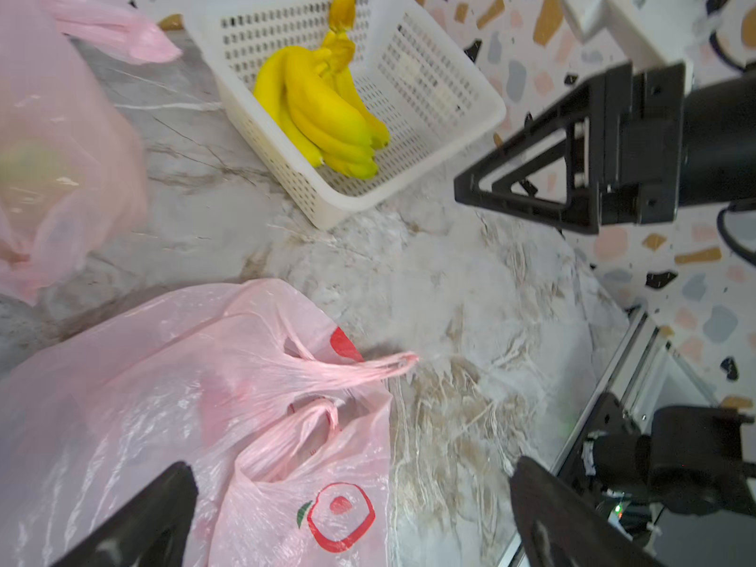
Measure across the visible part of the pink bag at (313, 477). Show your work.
Physical size ~ 13.2 cm
Edge pixels: (232, 477), (388, 477)
Apparent size = 388 - 232 = 156 px
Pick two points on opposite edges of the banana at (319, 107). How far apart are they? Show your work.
Physical size ~ 11.9 cm
Edge pixels: (285, 65), (349, 144)
Apparent size = sqrt((349 - 285)**2 + (144 - 65)**2) = 102 px
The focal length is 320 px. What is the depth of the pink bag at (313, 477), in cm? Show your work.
Distance = focal length * physical size / apparent size = 320 * 13.2 / 156 = 27.1 cm
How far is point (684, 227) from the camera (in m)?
0.488
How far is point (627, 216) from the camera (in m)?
0.170
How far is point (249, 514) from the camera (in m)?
0.255
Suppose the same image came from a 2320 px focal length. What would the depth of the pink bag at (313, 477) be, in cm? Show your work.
Distance = focal length * physical size / apparent size = 2320 * 13.2 / 156 = 196.3 cm
